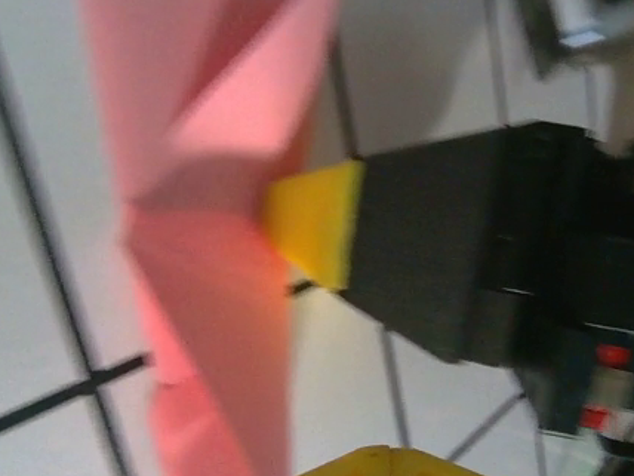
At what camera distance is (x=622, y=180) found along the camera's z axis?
0.125 meters

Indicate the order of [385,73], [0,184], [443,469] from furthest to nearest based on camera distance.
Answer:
[385,73], [0,184], [443,469]

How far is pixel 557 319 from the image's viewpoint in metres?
0.124

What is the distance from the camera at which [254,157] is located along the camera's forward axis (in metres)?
0.169

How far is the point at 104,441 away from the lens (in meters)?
0.145

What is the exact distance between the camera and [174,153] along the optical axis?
0.156 m

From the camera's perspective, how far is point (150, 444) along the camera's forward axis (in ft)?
0.502

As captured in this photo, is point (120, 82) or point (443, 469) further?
point (120, 82)

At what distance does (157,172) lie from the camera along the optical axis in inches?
6.03

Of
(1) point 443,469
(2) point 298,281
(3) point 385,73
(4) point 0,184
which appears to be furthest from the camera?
(3) point 385,73

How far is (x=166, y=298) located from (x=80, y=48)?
2.41 inches

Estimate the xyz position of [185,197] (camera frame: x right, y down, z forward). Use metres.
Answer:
(-0.034, -0.010, 0.158)

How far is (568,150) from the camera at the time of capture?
0.444 feet

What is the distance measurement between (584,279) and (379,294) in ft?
0.157

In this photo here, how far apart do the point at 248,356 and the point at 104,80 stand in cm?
7.8

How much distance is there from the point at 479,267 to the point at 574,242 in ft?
0.074

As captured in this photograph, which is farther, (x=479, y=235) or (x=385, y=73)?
(x=385, y=73)

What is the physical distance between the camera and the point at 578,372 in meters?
0.117

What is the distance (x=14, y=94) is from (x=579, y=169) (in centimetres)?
12.7

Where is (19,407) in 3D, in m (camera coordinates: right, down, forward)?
(-0.065, 0.037, 0.133)

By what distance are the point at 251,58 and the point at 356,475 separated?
11.4cm

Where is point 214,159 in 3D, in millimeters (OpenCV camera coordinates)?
(-27, -21, 163)

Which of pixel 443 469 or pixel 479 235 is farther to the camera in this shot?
pixel 479 235
